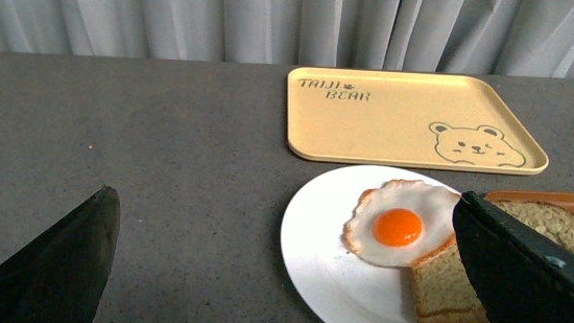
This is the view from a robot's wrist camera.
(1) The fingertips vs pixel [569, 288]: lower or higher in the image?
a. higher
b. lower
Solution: a. higher
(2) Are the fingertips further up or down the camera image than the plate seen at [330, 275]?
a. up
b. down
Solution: a. up
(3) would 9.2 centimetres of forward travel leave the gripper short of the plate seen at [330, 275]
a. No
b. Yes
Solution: b. Yes
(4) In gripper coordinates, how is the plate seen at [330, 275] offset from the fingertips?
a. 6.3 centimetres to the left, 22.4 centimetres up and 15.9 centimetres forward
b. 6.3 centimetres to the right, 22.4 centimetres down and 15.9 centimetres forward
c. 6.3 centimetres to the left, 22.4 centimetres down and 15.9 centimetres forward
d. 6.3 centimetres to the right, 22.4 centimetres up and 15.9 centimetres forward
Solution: b. 6.3 centimetres to the right, 22.4 centimetres down and 15.9 centimetres forward
